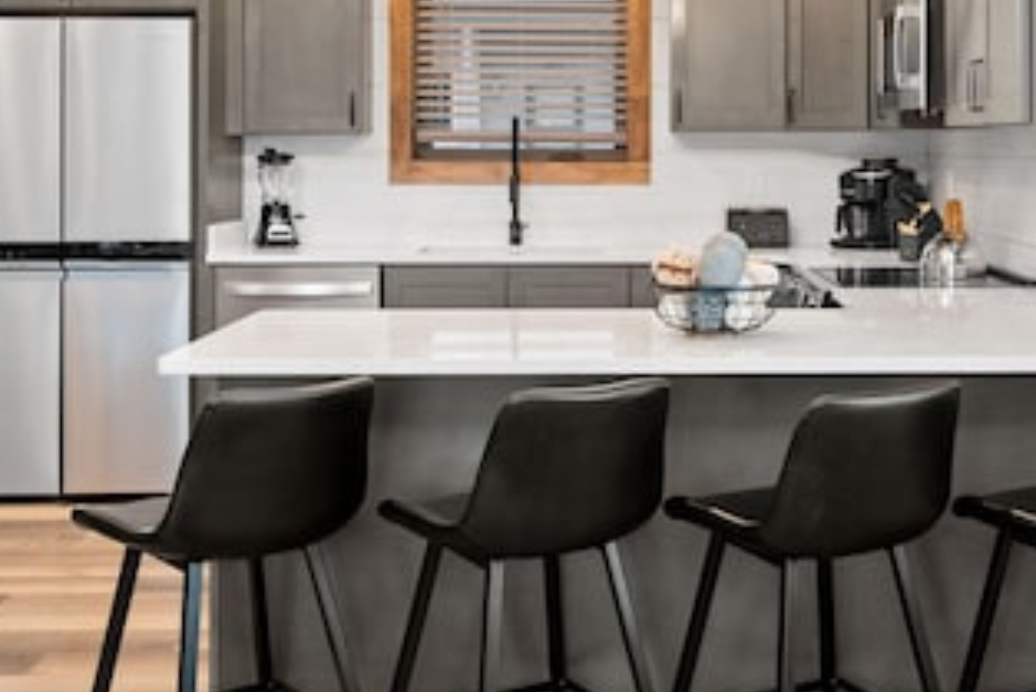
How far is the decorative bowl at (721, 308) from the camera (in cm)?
327.7
